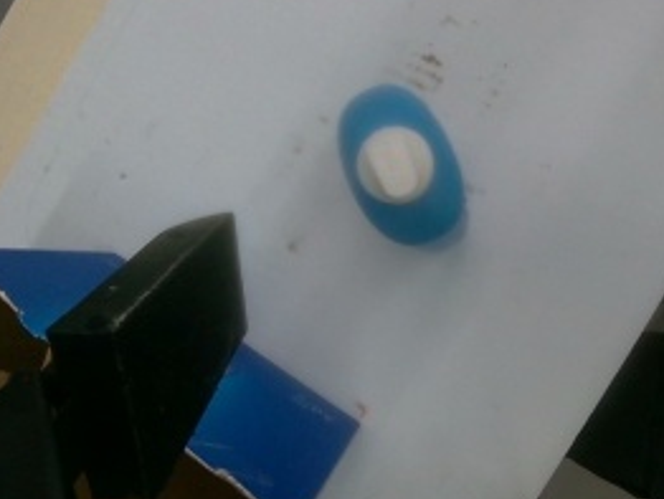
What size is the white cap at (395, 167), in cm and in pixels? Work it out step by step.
Physical span: about 3.3 cm
Edges: (395, 127), (395, 203)
Apparent span = 203 - 127 = 76 px
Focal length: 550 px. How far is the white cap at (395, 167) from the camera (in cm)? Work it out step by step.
Depth = focal length * physical span / apparent span = 550 * 3.3 / 76 = 23.9 cm
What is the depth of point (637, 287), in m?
0.403
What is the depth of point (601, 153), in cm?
41.0
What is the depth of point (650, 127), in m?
0.407
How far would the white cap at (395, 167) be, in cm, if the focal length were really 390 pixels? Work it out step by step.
Depth = focal length * physical span / apparent span = 390 * 3.3 / 76 = 16.9 cm
